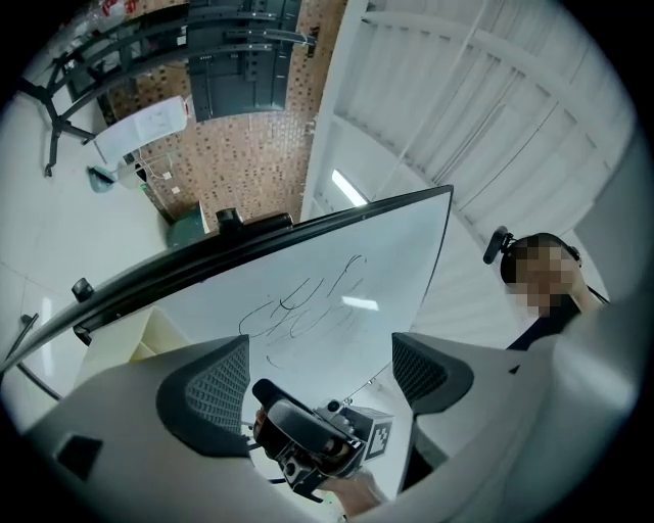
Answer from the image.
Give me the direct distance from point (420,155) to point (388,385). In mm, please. ~5237 mm
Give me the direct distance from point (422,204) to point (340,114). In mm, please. ~2460 mm
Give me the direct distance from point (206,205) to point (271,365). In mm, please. ~2631 mm
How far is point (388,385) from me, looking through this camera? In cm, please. ~344 cm
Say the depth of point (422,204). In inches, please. ~12 in
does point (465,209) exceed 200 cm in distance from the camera no
